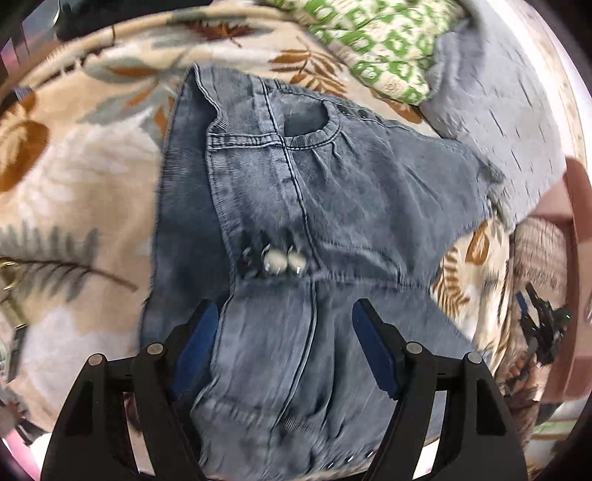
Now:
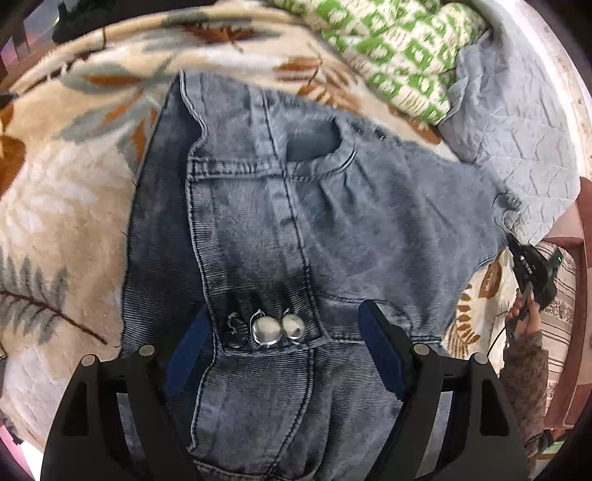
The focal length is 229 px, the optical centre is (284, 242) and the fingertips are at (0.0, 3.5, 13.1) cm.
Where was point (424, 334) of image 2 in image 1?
[412, 282]
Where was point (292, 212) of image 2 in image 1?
[291, 173]
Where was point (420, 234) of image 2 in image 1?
[401, 196]
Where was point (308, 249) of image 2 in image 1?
[305, 201]
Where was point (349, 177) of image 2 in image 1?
[336, 147]
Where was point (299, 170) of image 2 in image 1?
[295, 141]
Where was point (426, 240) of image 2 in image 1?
[407, 201]
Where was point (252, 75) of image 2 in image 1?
[251, 67]
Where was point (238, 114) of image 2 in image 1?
[244, 99]
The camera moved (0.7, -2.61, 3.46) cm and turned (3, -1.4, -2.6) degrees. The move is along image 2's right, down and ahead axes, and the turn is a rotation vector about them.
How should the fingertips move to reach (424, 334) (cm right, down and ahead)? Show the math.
In image 1: (412, 282)
Lens distortion: too large to triangulate
Depth ~ 17.0 cm
Right of the camera ~ 12.9 cm
Down from the camera ~ 8.4 cm
From the fingertips = (right, down, depth) - fingertips = (12.9, 8.4, 17.0) - (0.0, 3.5, 13.1) = (12.9, 4.9, 3.9) cm
Between the fingers? no
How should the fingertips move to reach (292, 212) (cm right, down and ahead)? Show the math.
In image 1: (291, 173)
Lens distortion: too large to triangulate
Depth ~ 14.6 cm
Right of the camera = (x - centre x) * depth / focal length = (292 - 284) * 14.6 / 229 = 0.5 cm
Down from the camera = (y - centre y) * depth / focal length = (212 - 242) * 14.6 / 229 = -1.9 cm
From the fingertips = (right, down, depth) - fingertips = (0.5, -1.9, 14.6) - (0.0, 3.5, 13.1) = (0.5, -5.4, 1.5) cm
Between the fingers? no
